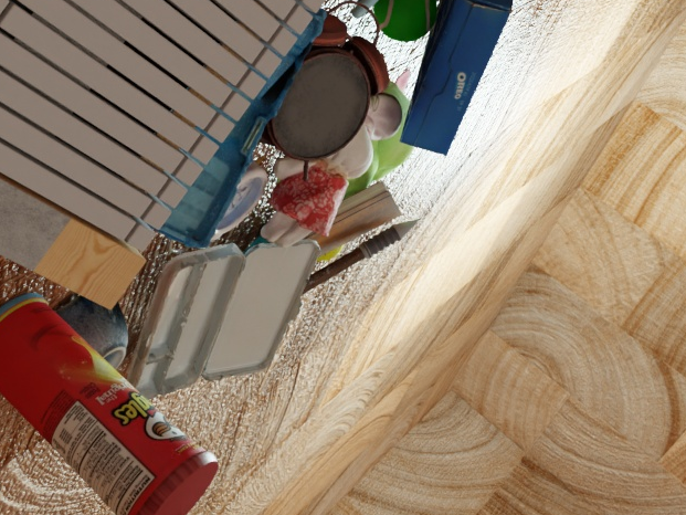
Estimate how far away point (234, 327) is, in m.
1.048
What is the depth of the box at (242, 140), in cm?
78.2
